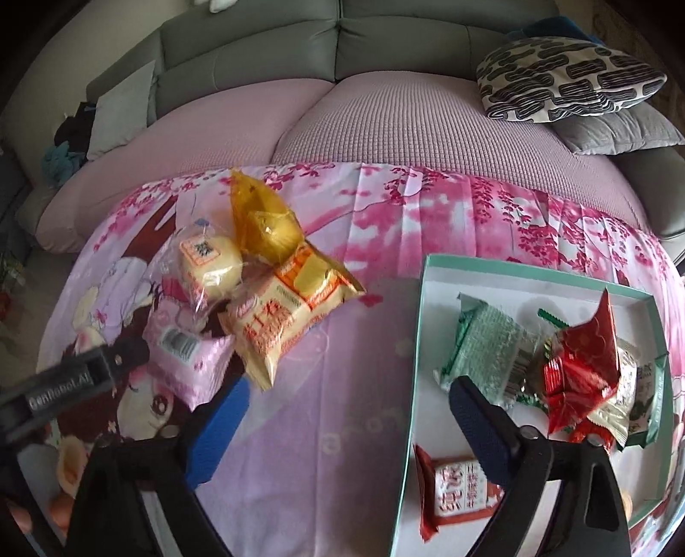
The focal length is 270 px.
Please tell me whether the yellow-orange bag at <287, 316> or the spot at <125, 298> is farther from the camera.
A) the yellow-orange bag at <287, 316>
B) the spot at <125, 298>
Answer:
B)
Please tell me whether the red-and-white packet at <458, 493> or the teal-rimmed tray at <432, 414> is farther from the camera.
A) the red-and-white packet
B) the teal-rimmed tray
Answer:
B)
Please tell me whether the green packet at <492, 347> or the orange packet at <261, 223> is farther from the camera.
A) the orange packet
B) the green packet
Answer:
A)
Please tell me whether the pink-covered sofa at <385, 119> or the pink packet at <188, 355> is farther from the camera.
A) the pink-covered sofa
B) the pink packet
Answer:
A)
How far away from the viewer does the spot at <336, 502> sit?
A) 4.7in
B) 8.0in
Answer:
A)
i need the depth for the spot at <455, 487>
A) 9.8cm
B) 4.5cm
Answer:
A)
